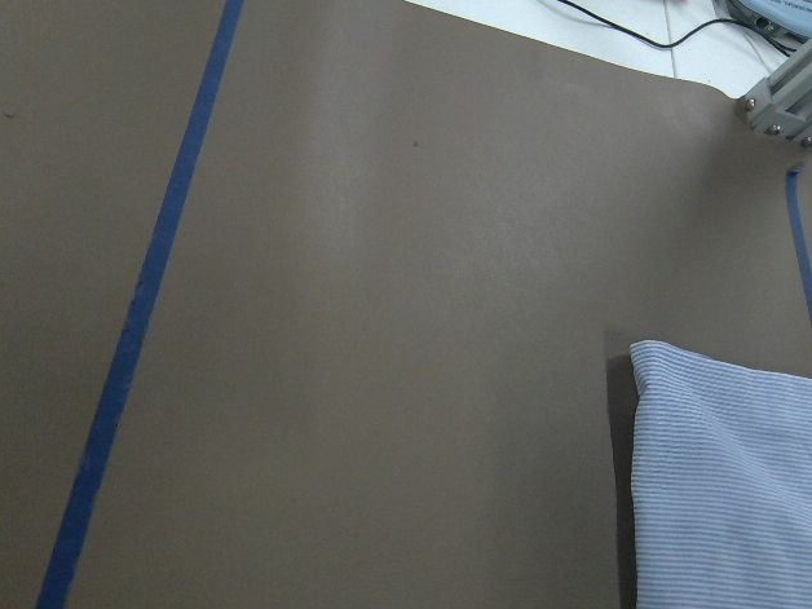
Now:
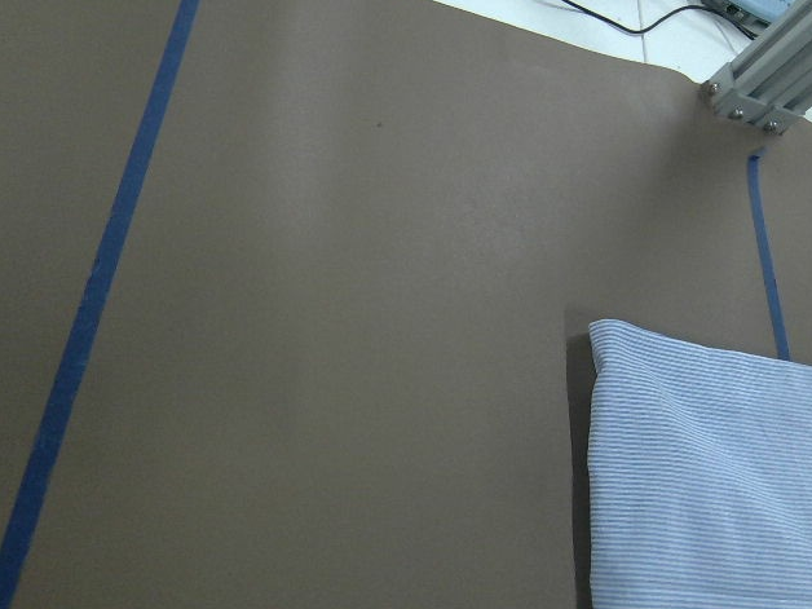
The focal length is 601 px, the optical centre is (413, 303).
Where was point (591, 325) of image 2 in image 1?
[632, 346]
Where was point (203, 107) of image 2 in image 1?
[242, 129]
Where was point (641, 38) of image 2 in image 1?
[671, 52]
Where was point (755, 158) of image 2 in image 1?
[794, 173]
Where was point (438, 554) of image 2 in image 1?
[482, 582]
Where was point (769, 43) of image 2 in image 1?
[807, 59]
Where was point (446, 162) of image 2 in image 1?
[483, 181]
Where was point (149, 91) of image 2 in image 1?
[189, 113]
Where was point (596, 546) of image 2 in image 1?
[643, 575]
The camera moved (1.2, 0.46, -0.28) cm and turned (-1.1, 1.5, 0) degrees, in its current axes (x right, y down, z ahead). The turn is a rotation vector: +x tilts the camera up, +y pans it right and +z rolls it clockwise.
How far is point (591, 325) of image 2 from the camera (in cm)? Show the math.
In image 1: (632, 346)
Lens distortion: small
Corrected for the turn = (632, 346) rotated by (1.1, -1.5, 0) degrees = (614, 334)
Disparity in x = 614 − 591 = 23 px
Pixels from centre = 614 − 413 = 201 px
Depth = (focal length × move right − pixels from centre × move ahead) ÷ disparity = (601 × 1.2 − 201 × (-0.28)) ÷ 23 = (721.2 − (-56.28)) ÷ 23 = 777.48 ÷ 23 = 33.8 cm
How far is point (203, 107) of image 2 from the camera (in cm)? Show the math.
In image 1: (242, 129)
Lens distortion: small
Corrected for the turn = (242, 129) rotated by (1.1, -1.5, 0) degrees = (224, 115)
Disparity in x = 224 − 203 = 21 px
Pixels from centre = 224 − 413 = -189 px
Depth = (focal length × move right − pixels from centre × move ahead) ÷ disparity = (601 × 1.2 − (-189) × (-0.28)) ÷ 21 = (721.2 − 52.92) ÷ 21 = 668.28 ÷ 21 = 31.8 cm
